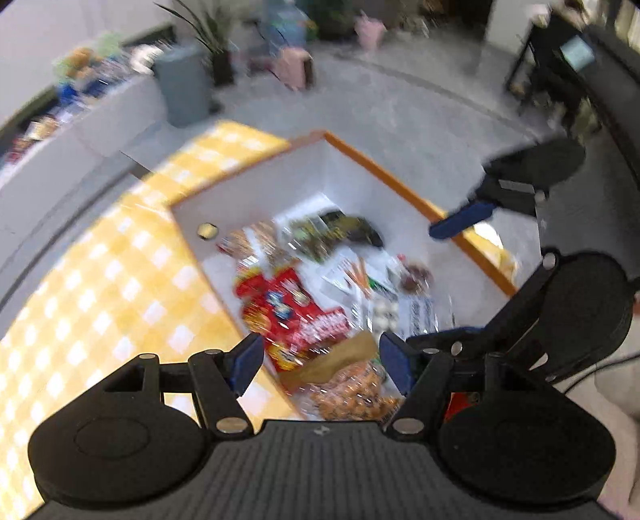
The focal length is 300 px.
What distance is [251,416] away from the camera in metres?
0.26

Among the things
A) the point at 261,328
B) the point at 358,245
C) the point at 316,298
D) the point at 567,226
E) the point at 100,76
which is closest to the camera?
the point at 567,226

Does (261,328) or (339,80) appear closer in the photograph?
(261,328)

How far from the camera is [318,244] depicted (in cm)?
34.8

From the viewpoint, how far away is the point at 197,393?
72 millimetres

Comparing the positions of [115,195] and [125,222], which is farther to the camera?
[115,195]

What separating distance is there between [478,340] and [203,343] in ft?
0.88

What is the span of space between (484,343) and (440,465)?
9.5cm

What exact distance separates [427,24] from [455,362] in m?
3.91

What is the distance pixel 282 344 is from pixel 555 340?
235mm

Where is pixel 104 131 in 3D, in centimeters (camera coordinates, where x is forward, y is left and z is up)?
(102.7, 99.4, 59.8)

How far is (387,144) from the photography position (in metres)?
1.21

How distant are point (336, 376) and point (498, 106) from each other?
2.15 m

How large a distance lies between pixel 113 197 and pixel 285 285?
1107 mm

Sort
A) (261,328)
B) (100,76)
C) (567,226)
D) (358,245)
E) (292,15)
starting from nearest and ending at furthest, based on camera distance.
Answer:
(567,226) < (261,328) < (358,245) < (100,76) < (292,15)

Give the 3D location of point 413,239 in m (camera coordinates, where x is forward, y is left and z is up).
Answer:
(0.324, -0.105, 0.023)

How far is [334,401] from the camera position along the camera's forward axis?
237mm

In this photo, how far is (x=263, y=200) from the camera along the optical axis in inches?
14.16

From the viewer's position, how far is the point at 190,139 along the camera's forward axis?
1.21 metres

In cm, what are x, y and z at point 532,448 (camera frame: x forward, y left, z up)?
(4.1, -4.5, -3.9)

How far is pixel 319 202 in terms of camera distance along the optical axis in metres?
0.42

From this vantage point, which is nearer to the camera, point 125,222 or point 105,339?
point 105,339

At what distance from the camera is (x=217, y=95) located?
1.45 meters
